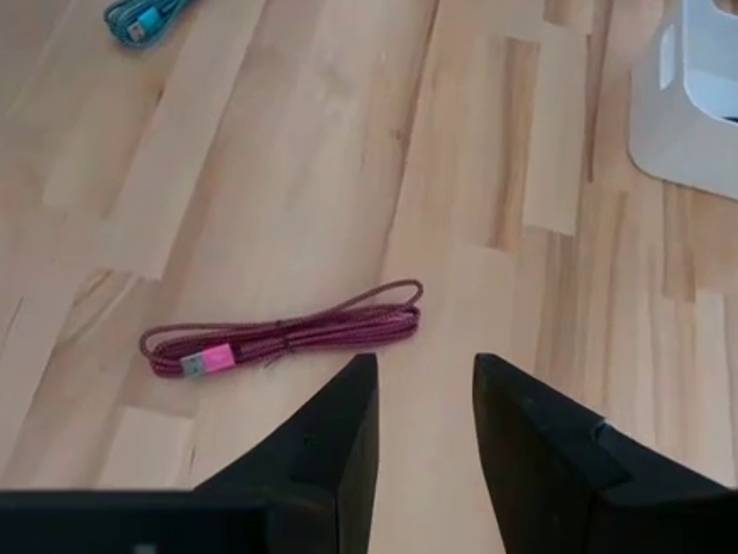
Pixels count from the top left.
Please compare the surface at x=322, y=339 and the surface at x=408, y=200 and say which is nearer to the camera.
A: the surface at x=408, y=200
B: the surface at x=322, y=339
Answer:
B
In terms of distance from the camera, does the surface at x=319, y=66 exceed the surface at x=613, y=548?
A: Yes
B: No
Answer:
A
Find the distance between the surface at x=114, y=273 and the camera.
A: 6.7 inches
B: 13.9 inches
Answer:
B
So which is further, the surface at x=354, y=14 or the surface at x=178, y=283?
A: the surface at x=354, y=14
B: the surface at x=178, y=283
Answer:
A
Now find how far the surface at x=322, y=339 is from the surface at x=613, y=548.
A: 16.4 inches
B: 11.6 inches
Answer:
B
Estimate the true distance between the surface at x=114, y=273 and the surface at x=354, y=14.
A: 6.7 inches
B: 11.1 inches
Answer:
B
